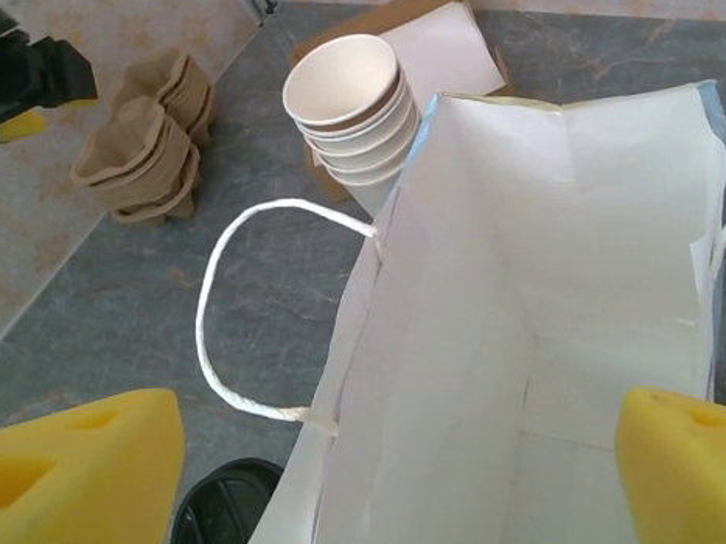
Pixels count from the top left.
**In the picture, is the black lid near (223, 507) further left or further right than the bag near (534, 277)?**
left

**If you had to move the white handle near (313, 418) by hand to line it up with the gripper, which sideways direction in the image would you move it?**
right

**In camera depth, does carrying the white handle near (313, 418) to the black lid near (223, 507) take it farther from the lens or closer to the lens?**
farther

